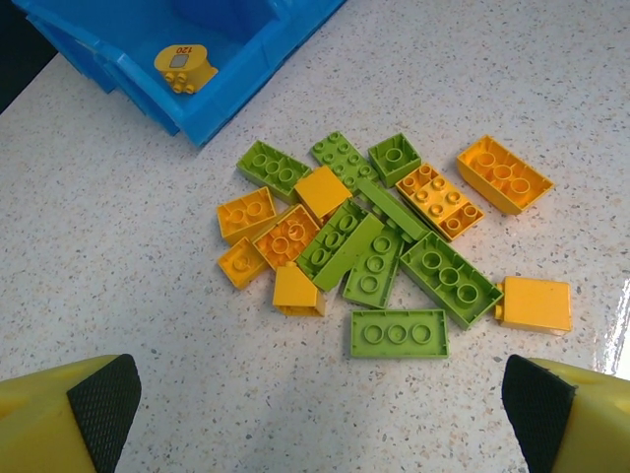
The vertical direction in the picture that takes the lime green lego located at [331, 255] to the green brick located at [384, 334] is down.
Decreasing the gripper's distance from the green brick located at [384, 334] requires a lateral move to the right.
